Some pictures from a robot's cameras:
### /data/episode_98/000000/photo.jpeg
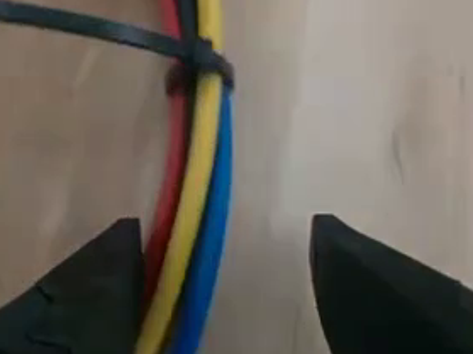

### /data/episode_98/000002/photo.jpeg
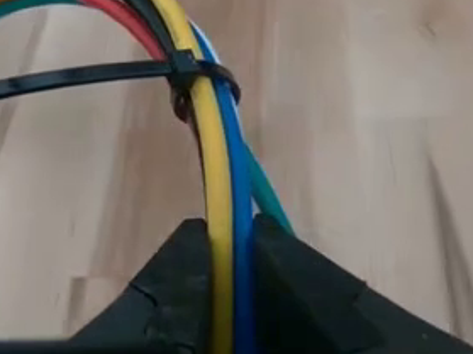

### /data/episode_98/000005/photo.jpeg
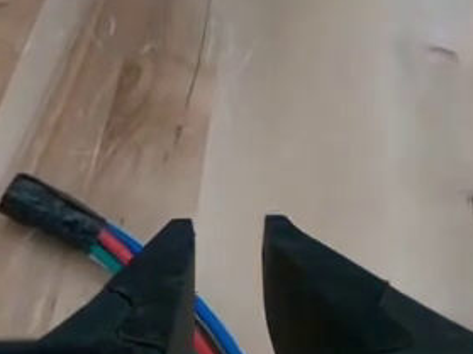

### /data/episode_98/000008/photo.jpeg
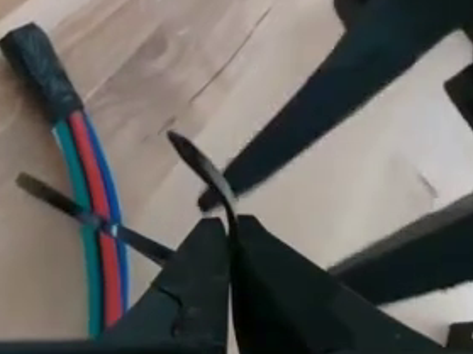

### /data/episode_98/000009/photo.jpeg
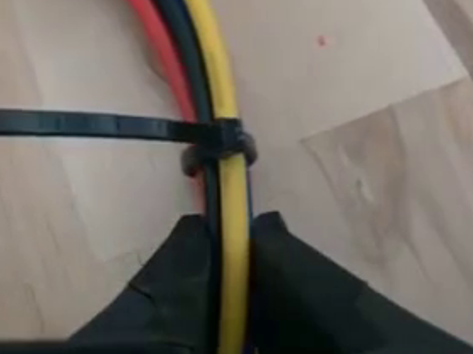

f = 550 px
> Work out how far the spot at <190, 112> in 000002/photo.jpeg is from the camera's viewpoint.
approx. 11.2 centimetres
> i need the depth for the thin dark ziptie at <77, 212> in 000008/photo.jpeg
approx. 19.1 centimetres
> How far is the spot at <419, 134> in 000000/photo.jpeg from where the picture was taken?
approx. 13.7 centimetres
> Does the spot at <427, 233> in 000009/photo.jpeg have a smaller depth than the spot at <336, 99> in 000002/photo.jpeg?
yes
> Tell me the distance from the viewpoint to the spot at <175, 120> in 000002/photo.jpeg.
approx. 18.7 centimetres
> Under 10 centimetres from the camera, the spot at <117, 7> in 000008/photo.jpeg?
no
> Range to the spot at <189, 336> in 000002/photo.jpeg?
approx. 6.2 centimetres
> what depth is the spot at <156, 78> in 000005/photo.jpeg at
approx. 24.5 centimetres
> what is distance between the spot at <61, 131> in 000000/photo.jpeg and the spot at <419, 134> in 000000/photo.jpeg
approx. 8.4 centimetres
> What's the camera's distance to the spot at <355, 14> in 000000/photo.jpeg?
approx. 14.0 centimetres
